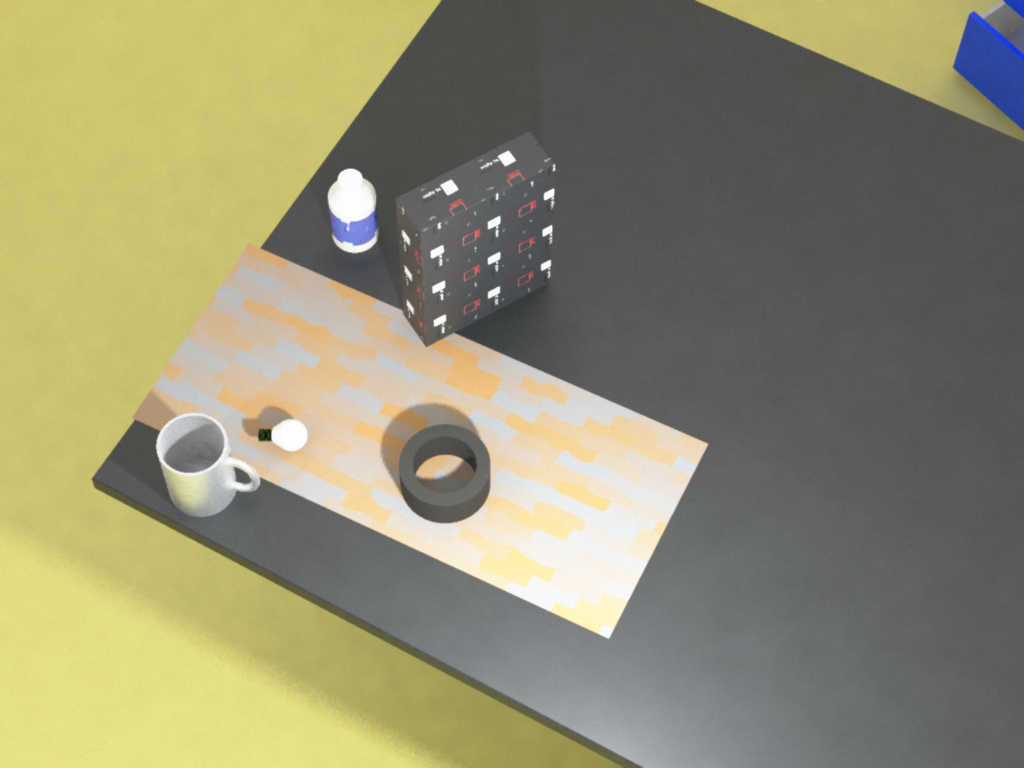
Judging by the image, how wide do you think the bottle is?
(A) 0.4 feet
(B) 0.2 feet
(B)
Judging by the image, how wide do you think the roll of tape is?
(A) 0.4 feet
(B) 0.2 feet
(A)
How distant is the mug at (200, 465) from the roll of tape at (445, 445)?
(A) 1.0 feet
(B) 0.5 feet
(A)
